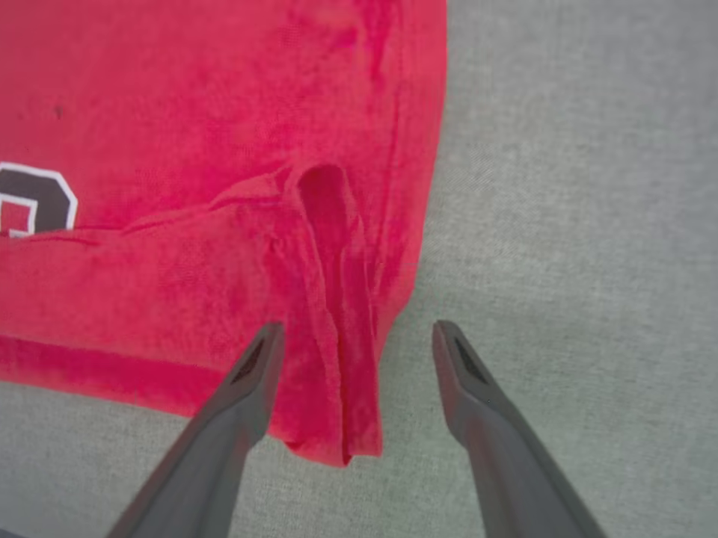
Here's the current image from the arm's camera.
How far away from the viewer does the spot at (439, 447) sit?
15 centimetres.

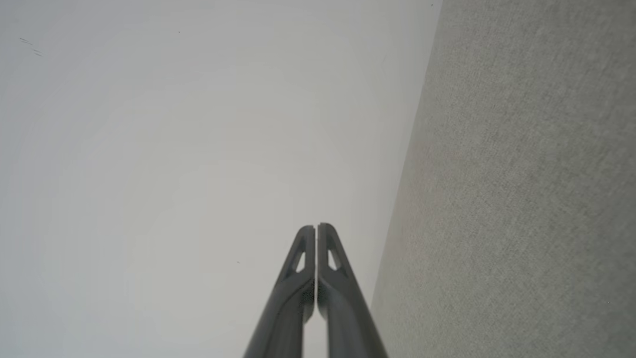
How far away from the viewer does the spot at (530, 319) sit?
17 centimetres.

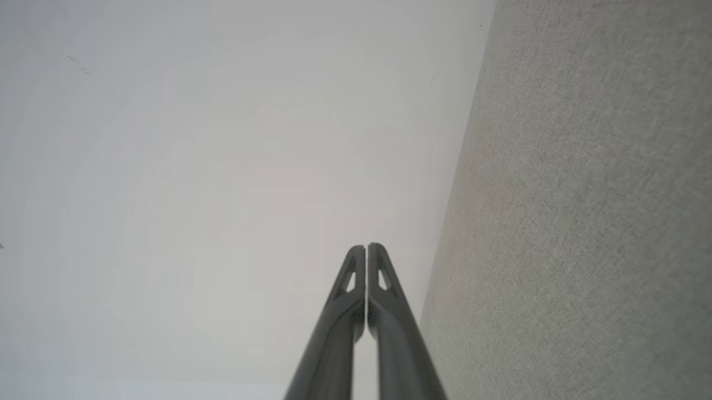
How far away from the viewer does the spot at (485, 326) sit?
27 centimetres.

